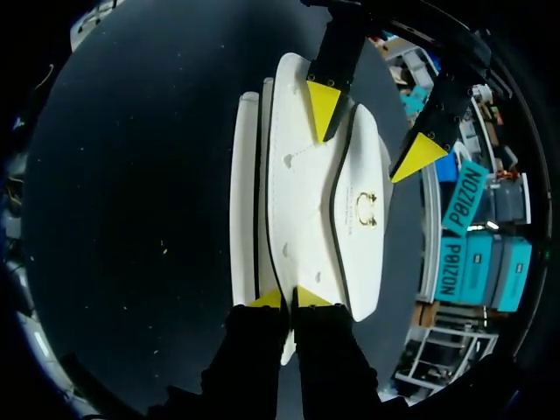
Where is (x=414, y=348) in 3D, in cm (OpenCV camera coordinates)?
(217.9, 229.4, 208.3)

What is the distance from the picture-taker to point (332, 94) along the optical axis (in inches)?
3.65

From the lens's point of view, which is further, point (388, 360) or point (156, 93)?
point (388, 360)

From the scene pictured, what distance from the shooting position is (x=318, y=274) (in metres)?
0.115

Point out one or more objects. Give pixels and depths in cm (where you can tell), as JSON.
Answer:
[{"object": "bag", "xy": [302, 192], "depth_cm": 10.6}, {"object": "small gold ring clasp", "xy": [367, 208]}]

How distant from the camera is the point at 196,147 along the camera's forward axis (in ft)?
0.368

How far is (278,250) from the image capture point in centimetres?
9.8

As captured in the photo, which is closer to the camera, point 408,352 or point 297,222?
point 297,222

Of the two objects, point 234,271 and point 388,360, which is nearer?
point 234,271

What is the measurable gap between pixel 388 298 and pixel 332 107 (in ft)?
1.047

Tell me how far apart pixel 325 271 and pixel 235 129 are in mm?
123

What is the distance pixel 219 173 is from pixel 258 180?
3.0cm

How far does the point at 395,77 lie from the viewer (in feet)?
5.586

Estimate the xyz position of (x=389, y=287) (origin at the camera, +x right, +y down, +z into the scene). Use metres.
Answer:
(0.178, 0.124, 0.280)

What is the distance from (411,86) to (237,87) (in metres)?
2.845

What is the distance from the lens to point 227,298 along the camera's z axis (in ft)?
0.401

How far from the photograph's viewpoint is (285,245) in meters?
0.101

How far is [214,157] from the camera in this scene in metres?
0.121
